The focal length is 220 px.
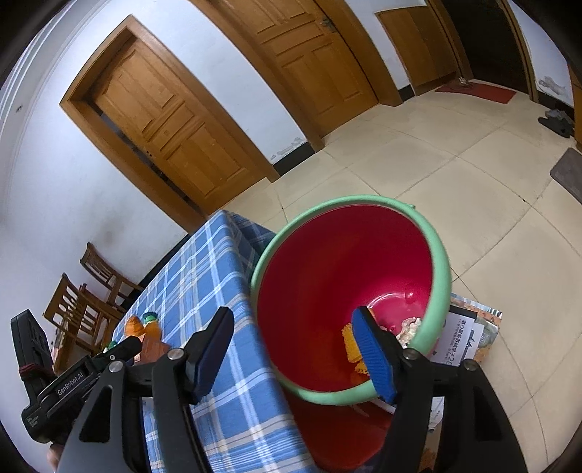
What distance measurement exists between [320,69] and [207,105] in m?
1.015

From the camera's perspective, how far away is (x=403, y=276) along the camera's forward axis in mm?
385

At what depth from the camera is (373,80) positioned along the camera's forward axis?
1.497m

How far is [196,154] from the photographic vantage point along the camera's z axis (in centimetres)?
175.2

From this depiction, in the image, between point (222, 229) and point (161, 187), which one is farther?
point (161, 187)

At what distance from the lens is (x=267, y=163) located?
1691 millimetres

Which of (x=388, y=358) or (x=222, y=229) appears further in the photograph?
(x=222, y=229)

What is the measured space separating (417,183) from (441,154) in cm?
28.4

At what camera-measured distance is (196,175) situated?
190.4 centimetres

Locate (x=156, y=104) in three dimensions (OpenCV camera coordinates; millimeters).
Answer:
(-1157, -1275, 1336)

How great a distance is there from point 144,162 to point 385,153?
2086 millimetres

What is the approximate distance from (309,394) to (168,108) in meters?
2.114

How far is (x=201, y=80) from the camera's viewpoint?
1147 mm

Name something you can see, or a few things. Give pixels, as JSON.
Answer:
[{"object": "orange wrapper", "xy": [349, 346]}]

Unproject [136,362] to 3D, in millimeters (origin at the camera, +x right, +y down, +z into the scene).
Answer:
(-217, 153, 229)

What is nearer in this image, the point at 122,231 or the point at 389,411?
the point at 389,411

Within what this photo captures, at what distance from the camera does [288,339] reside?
1.018 ft

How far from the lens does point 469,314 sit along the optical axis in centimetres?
29.7
